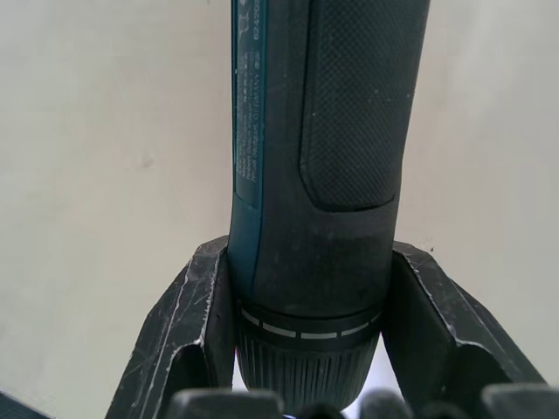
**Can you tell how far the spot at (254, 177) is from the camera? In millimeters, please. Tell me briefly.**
Along the camera's viewing axis, the spot at (254, 177) is 65 millimeters out.

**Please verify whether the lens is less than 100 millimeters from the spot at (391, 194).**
yes

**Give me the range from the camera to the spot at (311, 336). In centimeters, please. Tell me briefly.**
The spot at (311, 336) appears at a camera distance of 7.3 centimeters.

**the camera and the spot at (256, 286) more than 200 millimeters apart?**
no

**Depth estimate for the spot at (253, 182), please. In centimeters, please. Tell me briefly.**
Seen from the camera, the spot at (253, 182) lies at a depth of 6.5 centimeters.

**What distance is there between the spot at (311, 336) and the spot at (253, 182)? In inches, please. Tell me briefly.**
The straight-line distance between the spot at (311, 336) and the spot at (253, 182) is 1.4 inches.

